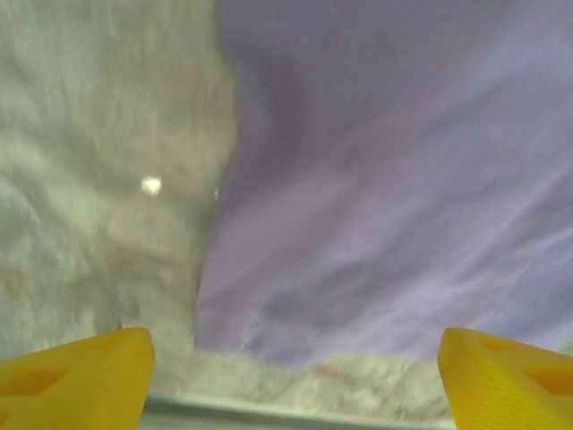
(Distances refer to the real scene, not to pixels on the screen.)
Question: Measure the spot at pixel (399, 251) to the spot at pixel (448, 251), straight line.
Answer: 0.9 inches

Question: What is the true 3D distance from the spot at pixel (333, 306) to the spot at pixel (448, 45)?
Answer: 4.3 inches

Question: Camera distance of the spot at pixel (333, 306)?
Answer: 6.0 inches

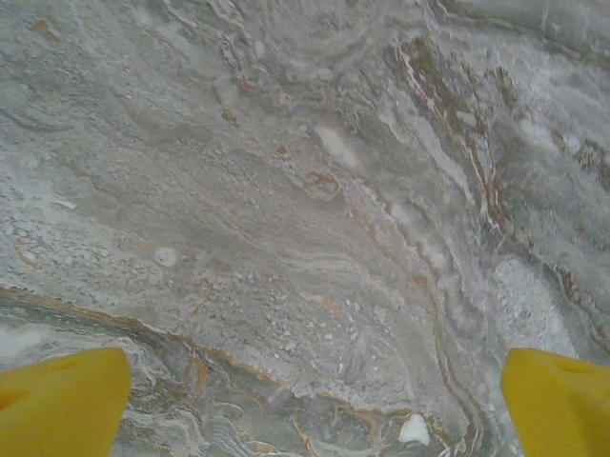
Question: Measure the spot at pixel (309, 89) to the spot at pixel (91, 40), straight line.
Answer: 4.6 inches

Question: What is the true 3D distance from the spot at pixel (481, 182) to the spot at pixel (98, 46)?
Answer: 9.5 inches

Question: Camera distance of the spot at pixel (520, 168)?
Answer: 10.3 inches

